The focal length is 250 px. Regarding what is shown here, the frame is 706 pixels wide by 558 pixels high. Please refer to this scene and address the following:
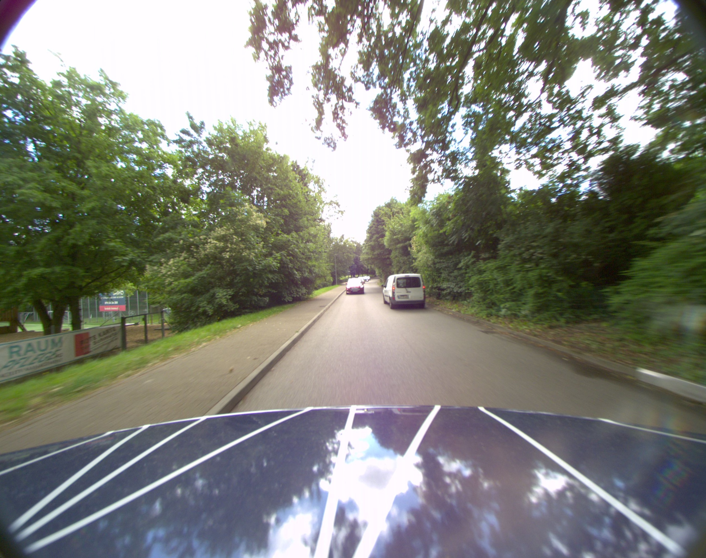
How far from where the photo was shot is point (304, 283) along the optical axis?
18287 mm

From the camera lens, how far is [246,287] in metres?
10.9

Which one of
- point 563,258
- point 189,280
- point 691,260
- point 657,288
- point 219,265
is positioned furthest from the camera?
point 219,265

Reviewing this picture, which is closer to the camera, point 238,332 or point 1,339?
point 238,332

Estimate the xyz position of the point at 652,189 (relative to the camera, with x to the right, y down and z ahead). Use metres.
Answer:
(7.26, -2.25, 6.03)

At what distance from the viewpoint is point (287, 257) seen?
12926 mm

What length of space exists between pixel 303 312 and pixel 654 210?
1193 cm

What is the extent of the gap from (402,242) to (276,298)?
1106cm

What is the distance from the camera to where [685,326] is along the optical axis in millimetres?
3441

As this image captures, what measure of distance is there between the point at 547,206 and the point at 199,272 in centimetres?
1391

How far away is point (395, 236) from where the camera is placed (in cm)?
2076

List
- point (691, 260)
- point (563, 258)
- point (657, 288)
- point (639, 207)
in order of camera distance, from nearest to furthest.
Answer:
point (691, 260) → point (657, 288) → point (563, 258) → point (639, 207)

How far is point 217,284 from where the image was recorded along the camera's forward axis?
1149cm

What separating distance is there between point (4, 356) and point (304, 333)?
33.2 feet

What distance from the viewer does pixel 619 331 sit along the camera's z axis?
491 cm

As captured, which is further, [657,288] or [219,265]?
[219,265]

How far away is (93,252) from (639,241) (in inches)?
843

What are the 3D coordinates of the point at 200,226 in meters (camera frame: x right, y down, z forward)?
(-7.88, -2.85, 12.71)

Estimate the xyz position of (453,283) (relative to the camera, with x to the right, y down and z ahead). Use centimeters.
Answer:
(471, 10, 1183)

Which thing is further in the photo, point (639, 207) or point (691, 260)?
point (639, 207)

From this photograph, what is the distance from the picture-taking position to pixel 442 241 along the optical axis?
11270 millimetres

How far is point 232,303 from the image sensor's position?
11244mm

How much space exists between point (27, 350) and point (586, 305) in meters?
17.3
